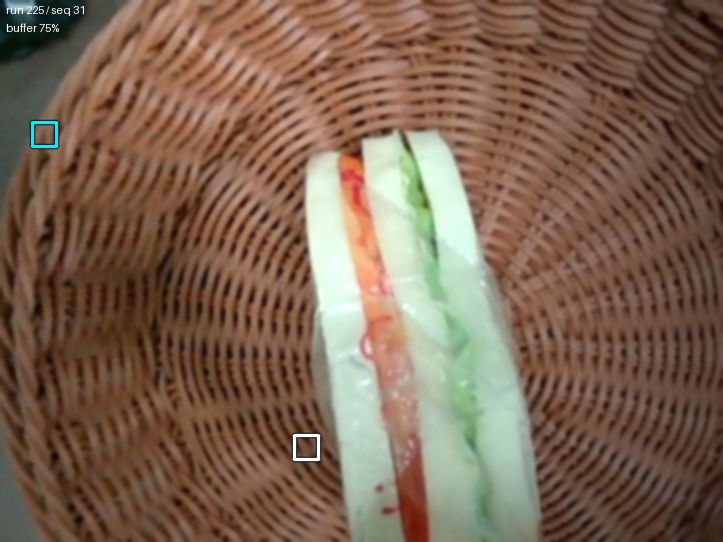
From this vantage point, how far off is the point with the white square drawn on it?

Approximately 29.0 centimetres

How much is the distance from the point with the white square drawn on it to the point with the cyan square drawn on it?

Approximately 13.7 centimetres

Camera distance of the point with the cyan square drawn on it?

Approximately 25.2 centimetres

